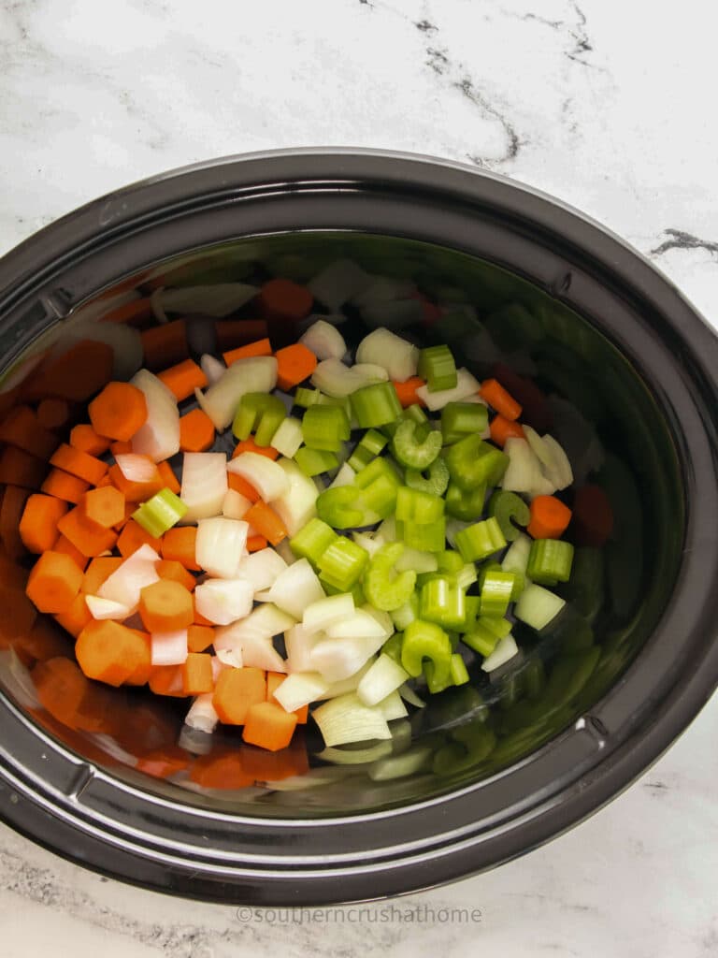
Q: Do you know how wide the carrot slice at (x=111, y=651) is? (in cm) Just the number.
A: 2.8
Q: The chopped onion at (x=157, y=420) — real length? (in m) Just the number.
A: 0.034
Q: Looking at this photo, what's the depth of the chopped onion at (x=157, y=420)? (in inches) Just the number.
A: 20.6
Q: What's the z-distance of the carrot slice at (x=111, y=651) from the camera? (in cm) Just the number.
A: 49.8
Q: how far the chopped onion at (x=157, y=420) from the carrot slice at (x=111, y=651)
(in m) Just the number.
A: 0.089
